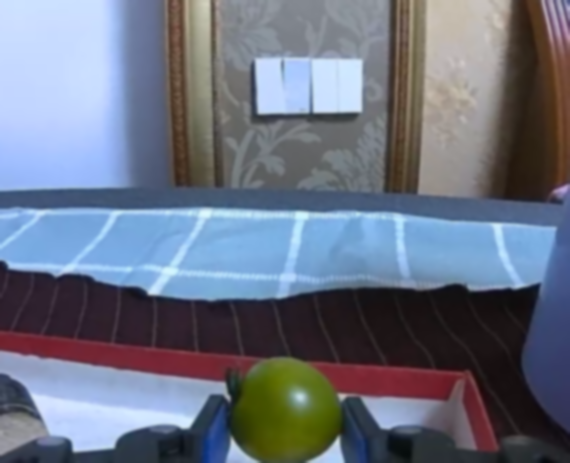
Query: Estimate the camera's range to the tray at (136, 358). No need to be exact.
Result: 232mm
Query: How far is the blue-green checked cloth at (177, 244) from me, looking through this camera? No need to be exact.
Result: 436mm
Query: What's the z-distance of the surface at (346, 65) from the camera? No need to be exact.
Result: 794mm
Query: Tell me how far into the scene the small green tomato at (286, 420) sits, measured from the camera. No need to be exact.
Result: 125mm
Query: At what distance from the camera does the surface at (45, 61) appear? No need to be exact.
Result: 784mm
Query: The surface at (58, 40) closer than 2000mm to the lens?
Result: yes
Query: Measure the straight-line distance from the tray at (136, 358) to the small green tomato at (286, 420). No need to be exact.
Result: 129mm
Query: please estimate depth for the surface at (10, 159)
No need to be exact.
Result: 827mm
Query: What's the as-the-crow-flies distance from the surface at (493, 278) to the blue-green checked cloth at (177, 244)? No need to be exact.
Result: 262mm
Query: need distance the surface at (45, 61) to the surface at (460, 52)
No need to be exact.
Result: 737mm
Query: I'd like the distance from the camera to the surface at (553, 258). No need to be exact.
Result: 256mm
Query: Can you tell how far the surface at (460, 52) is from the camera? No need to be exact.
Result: 880mm
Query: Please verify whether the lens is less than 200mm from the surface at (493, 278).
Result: no
